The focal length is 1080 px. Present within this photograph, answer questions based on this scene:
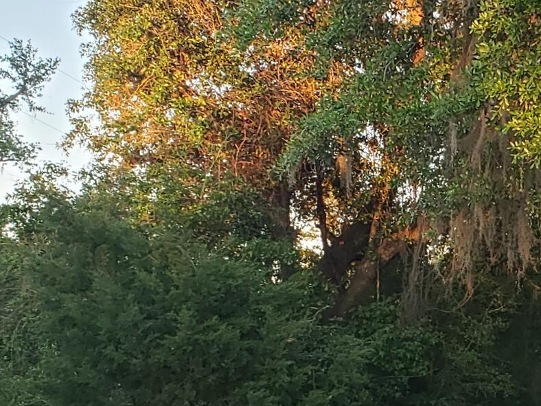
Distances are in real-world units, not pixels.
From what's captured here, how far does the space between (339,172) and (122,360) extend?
15.9 ft

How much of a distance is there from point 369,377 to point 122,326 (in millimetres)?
3411

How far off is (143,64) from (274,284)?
371 centimetres

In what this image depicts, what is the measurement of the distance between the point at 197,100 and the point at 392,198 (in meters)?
3.05

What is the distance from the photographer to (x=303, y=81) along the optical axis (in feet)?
50.8

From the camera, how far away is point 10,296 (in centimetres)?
1684

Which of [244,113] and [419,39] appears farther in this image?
[244,113]

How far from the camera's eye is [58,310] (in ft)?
43.9

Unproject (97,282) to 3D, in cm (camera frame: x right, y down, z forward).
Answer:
(-187, 92, 1315)

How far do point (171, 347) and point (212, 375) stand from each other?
66 centimetres

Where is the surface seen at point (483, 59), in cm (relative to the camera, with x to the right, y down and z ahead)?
(216, -148, 1096)

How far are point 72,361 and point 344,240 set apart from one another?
17.7 ft

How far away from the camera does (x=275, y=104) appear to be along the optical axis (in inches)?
633

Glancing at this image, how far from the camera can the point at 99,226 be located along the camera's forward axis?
14.3 metres

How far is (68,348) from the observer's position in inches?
523

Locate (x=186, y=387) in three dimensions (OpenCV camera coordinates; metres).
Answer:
(-0.92, 2.15, 13.02)

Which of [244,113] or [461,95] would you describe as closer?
[461,95]

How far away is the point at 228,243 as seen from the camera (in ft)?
51.3

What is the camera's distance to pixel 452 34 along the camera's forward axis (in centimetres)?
1273

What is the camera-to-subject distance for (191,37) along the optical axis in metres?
16.2

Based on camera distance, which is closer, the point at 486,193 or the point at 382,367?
the point at 486,193
